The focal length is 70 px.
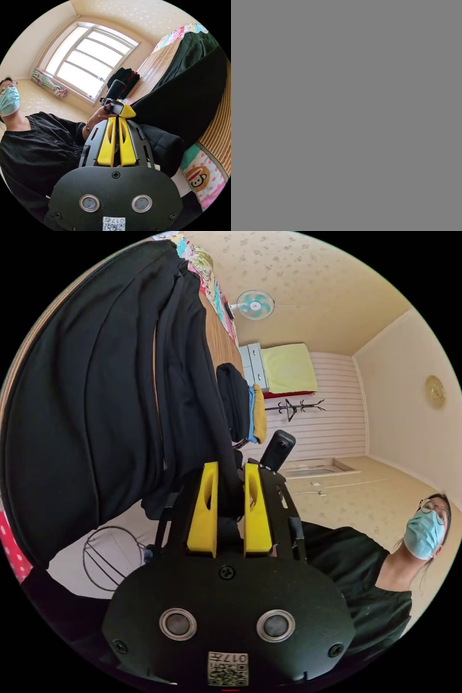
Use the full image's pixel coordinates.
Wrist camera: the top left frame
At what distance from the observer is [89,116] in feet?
5.472

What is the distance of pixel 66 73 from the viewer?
1388 mm

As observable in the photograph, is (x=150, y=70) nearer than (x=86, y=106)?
Yes

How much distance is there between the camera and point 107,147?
0.228 ft

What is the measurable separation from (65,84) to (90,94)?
72.6cm

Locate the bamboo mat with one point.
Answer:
(218,137)

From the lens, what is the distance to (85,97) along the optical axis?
1563 millimetres

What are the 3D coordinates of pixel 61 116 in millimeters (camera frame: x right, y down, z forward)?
(-997, 0, 1116)

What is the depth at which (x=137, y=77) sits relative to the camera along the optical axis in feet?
2.239

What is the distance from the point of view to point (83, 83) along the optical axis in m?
1.523

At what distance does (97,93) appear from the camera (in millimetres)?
1597

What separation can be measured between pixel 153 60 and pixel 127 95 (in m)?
0.526

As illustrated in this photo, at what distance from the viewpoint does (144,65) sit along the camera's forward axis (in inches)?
30.88

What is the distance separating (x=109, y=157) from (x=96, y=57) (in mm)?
1968

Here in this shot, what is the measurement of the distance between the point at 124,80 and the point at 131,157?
0.723 m

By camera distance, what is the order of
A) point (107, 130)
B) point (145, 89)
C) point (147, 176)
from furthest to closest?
1. point (145, 89)
2. point (107, 130)
3. point (147, 176)

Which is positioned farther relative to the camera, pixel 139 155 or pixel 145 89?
pixel 145 89

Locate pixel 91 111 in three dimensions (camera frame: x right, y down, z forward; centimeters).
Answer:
(-55.2, -9.3, 163.3)
